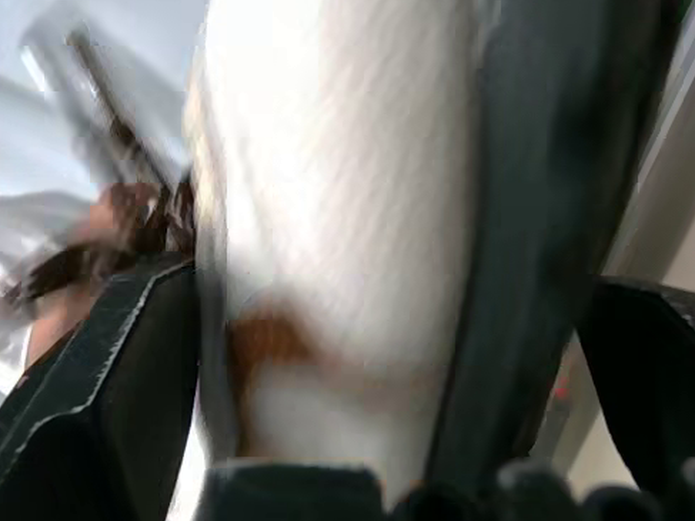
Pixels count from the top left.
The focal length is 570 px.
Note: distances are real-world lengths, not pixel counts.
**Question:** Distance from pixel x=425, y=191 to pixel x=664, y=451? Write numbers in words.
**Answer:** forty-eight millimetres

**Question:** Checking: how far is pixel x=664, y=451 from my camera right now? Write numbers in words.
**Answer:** seventy-five millimetres

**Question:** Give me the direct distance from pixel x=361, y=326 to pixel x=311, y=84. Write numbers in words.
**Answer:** thirty-one millimetres

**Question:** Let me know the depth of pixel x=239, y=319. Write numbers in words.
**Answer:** eighty-three millimetres

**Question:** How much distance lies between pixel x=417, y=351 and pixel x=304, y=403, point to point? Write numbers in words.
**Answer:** nineteen millimetres

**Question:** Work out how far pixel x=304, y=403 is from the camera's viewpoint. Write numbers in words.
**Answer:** eighty millimetres

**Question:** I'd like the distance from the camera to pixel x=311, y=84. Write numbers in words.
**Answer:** sixty-eight millimetres

